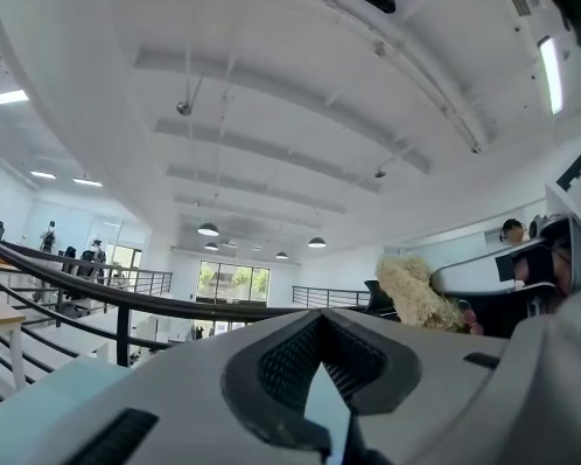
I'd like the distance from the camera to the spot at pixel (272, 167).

I'd estimate 4.17 meters.

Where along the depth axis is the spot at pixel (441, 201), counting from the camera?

3.50 meters.

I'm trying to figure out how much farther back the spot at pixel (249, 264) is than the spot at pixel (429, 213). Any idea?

Something like 3.26 meters.

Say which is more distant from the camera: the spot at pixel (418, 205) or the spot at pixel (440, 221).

The spot at pixel (418, 205) is the more distant one.

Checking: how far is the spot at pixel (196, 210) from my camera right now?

5.85 meters.

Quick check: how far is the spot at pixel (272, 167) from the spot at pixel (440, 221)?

Roughly 4.27 meters in a straight line.

